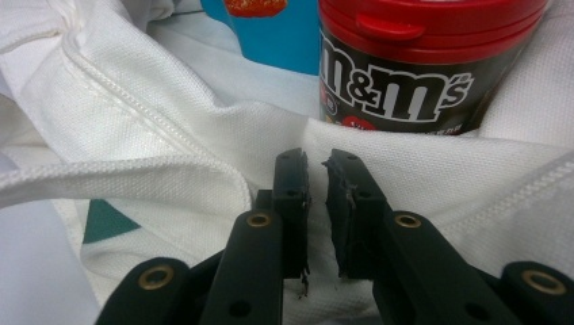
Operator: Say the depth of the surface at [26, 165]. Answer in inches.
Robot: 5.8 in
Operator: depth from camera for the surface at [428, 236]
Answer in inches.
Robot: 2.5 in
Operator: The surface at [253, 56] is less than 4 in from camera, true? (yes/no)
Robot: No
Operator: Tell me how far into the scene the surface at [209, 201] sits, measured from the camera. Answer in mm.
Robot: 89 mm
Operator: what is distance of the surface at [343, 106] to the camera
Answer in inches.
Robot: 4.1 in
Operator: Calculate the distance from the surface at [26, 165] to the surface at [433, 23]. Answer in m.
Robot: 0.185 m
